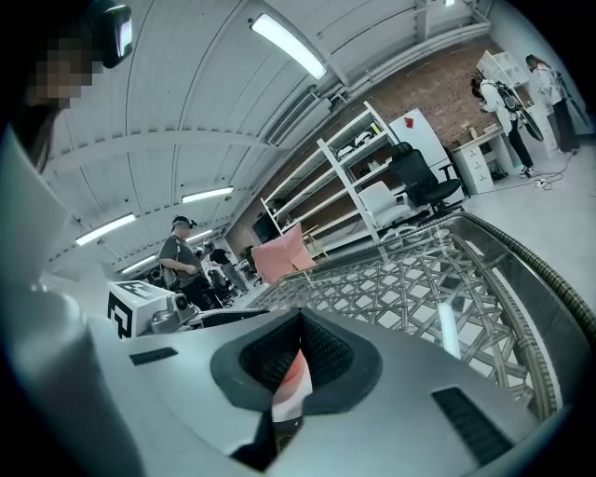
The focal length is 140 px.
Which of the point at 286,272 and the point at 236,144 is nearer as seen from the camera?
the point at 286,272

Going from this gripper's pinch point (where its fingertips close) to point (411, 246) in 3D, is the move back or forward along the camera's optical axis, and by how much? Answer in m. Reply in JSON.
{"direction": "forward", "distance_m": 0.145}

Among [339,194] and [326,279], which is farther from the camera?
[339,194]

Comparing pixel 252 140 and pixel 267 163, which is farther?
pixel 267 163

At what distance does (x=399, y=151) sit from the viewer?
4.705ft

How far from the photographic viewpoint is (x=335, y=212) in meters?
3.07

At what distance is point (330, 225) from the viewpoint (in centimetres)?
276.6

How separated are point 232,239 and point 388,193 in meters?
5.69

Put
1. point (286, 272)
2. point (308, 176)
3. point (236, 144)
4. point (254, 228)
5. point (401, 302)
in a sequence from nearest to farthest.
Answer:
1. point (401, 302)
2. point (286, 272)
3. point (236, 144)
4. point (308, 176)
5. point (254, 228)

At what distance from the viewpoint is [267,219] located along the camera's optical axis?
3951mm

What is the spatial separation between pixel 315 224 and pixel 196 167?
2.90 metres

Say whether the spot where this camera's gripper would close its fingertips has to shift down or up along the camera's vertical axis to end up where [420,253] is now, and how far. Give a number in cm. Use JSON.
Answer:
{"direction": "up", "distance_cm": 2.6}

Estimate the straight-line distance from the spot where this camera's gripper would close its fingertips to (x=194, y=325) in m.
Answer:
0.16

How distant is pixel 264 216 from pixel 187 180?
2170 millimetres

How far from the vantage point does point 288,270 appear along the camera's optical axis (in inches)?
57.71

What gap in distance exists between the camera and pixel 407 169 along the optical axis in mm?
1426

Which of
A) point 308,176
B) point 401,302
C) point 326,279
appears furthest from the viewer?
point 308,176

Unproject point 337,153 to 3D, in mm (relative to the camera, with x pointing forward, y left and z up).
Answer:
(2407, -715, 1654)

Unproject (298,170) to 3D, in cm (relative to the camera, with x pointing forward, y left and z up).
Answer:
(259.2, 3.5, 134.1)

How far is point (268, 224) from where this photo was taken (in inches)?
157.19

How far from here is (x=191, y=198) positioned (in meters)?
2.37

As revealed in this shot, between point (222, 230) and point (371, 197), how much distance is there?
525.2cm

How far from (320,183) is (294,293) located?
2630 mm

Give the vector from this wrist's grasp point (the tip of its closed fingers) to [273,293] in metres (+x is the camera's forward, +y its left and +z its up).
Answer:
(0.342, 0.083, -0.130)

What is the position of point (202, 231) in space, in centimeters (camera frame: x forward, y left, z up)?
(427.4, 336.4, 27.2)

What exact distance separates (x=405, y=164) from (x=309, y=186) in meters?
1.65

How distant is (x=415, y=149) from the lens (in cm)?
135.5
